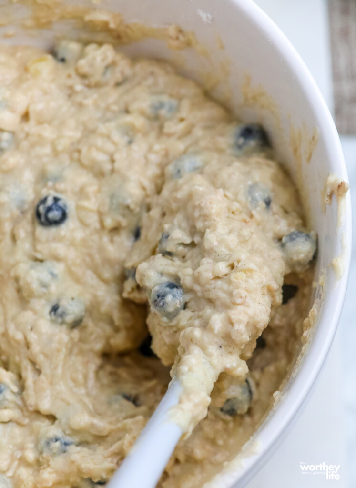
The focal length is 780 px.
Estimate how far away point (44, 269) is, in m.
0.302
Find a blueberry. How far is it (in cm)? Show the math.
Pixel: (299, 249)
Opposite edges: (297, 230), (300, 270)
Span in the image = √((300 − 297)² + (270 − 230)²) = 40 px
Actual span ≈ 1.5 cm
Depth = focal length × actual span ÷ span in the image = 780 × 1.5 ÷ 40 = 29.2 cm
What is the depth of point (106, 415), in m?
0.299
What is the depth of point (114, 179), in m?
0.313
